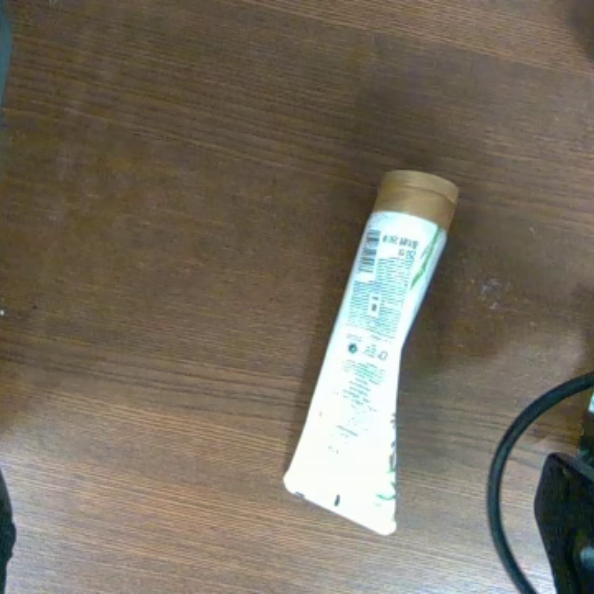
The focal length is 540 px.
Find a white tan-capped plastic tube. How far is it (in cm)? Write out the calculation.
Position in the image: (344, 464)
Opposite edges: (337, 514), (402, 171)
Span in pixels = sqrt((402 - 337)^2 + (514 - 171)^2) = 349 px
True span: about 21.1 cm
Distance from the camera = focal length * true span / span in pixels = 540 * 21.1 / 349 = 32.6 cm
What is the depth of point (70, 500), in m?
0.352
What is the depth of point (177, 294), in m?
0.355
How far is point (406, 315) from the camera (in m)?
0.313
